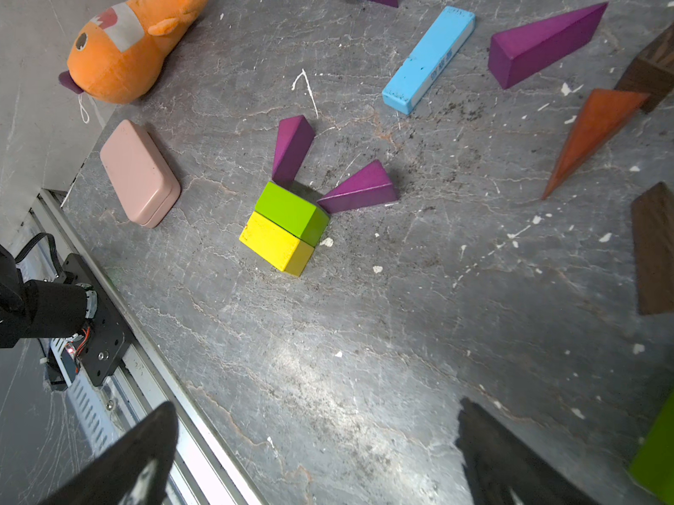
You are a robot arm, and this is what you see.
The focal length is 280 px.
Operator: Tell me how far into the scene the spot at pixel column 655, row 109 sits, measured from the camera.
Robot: About 193mm
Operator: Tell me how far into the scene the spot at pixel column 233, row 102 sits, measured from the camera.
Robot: About 350mm
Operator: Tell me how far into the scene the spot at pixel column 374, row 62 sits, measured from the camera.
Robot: About 284mm
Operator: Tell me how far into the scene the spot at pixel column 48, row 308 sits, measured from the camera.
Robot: About 303mm
